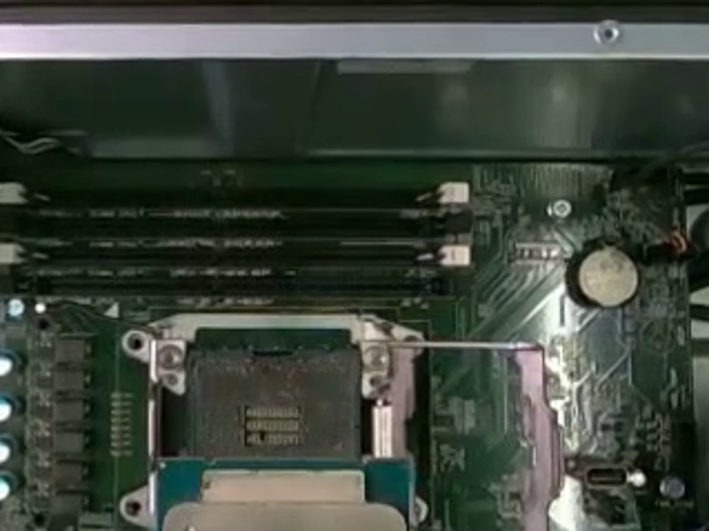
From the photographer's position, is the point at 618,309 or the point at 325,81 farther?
the point at 618,309

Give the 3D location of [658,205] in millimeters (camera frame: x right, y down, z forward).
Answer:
(104, -21, 322)

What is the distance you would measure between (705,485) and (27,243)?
0.821 ft

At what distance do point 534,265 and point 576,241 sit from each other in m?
0.02

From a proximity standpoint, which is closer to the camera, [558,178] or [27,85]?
[27,85]

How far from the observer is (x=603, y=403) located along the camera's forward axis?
31.5 centimetres

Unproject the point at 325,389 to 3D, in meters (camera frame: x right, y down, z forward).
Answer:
(-0.010, 0.042, 0.300)

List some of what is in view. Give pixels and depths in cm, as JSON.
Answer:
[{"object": "thin locking lever", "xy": [481, 345], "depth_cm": 30.9}]

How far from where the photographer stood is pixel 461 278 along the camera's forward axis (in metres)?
0.31

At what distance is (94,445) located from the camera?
293 millimetres

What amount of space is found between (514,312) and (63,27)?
0.20m

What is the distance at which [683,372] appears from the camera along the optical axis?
1.046ft

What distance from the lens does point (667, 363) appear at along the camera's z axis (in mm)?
318

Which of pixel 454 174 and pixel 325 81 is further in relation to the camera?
pixel 454 174

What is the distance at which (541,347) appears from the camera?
309 mm

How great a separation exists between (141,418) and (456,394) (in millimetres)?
108

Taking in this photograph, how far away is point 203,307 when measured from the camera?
0.30 m

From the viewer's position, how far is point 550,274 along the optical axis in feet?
1.03
